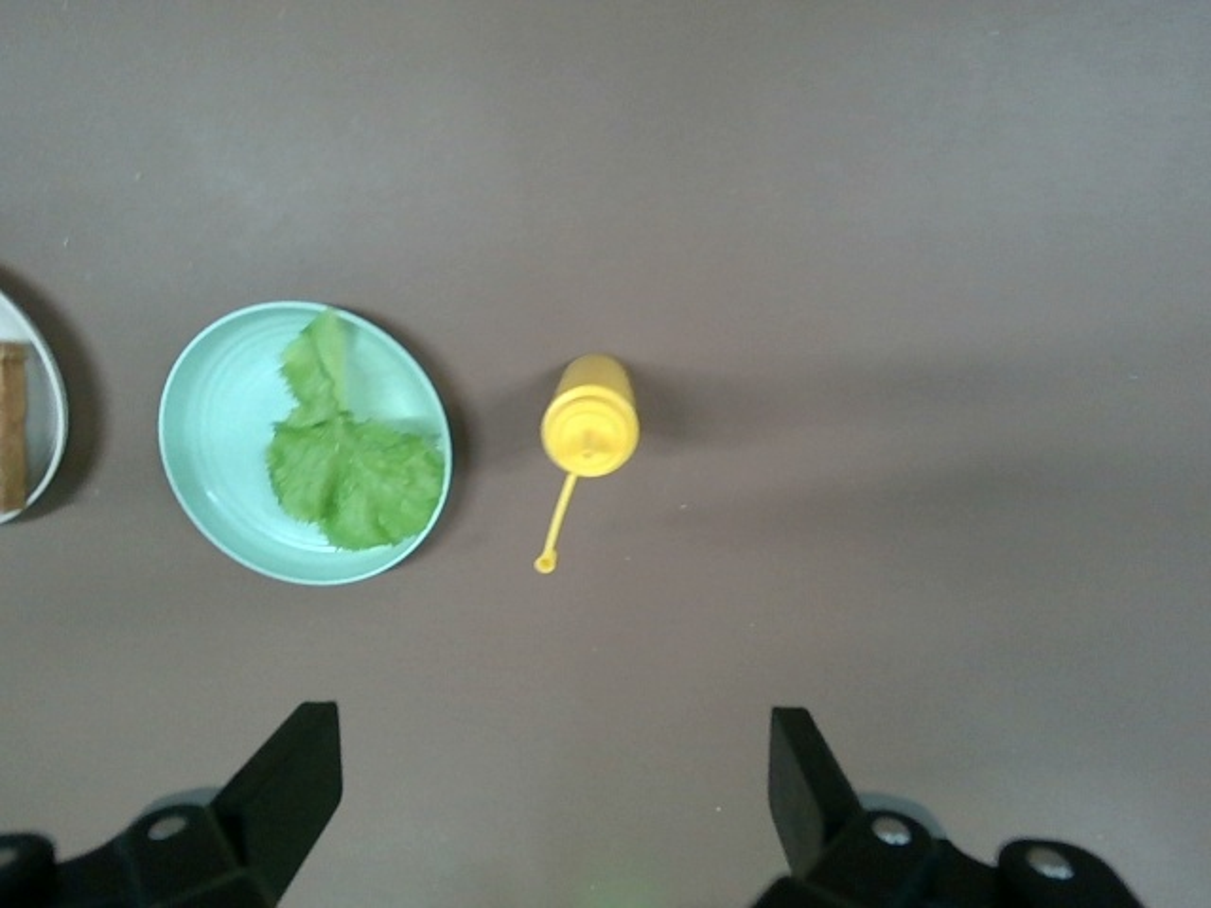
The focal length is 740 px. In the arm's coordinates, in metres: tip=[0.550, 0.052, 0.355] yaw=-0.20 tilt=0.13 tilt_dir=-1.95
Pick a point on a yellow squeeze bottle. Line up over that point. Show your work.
Yellow squeeze bottle: pixel (591, 424)
Where the gripper would land: (594, 472)
Offset right in the image ≈ 0.000 m
Offset up in the image ≈ 0.025 m
Image right, in the arm's axes = (cos(yaw), sin(yaw)) = (cos(-0.20), sin(-0.20)) = (0.980, -0.199)
Image up, in the arm's axes = (-sin(yaw), cos(yaw)) = (0.199, 0.980)
Move = offset right × image right + offset up × image up = 0.000 × (0.980, -0.199) + 0.025 × (0.199, 0.980) = (0.005, 0.025) m
Goal = tip + move = (0.550, 0.052) + (0.005, 0.025) = (0.555, 0.077) m
Distance to move = √(0.005² + 0.025²) = 0.025 m
Lined up before moving (within 0.02 m)? 0.025 ≥ 0.02, so no
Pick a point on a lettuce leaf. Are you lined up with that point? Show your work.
Lettuce leaf: pixel (354, 477)
Where the gripper would land: (594, 472)
Offset right in the image ≈ -0.172 m
Offset up in the image ≈ -0.038 m
Image right, in the arm's axes = (cos(yaw), sin(yaw)) = (cos(-0.20), sin(-0.20)) = (0.980, -0.199)
Image up, in the arm's axes = (-sin(yaw), cos(yaw)) = (0.199, 0.980)
Move = offset right × image right + offset up × image up = -0.172 × (0.980, -0.199) + (-0.038) × (0.199, 0.980) = (-0.176, -0.003) m
Goal = tip + move = (0.550, 0.052) + (-0.176, -0.003) = (0.374, 0.049) m
Distance to move = √((-0.176)² + (-0.003)²) = 0.176 m
Lined up (within 0.02 m)? 0.176 ≥ 0.02, so no
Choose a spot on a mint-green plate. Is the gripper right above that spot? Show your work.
Mint-green plate: pixel (224, 398)
Where the gripper would land: (594, 472)
Offset right in the image ≈ -0.262 m
Offset up in the image ≈ 0.017 m
Image right, in the arm's axes = (cos(yaw), sin(yaw)) = (cos(-0.20), sin(-0.20)) = (0.980, -0.199)
Image up, in the arm's axes = (-sin(yaw), cos(yaw)) = (0.199, 0.980)
Move = offset right × image right + offset up × image up = -0.262 × (0.980, -0.199) + 0.017 × (0.199, 0.980) = (-0.253, 0.069) m
Goal = tip + move = (0.550, 0.052) + (-0.253, 0.069) = (0.297, 0.121) m
Distance to move = √((-0.253)² + 0.069²) = 0.262 m
Lined up (within 0.02 m)? 0.262 ≥ 0.02, so no
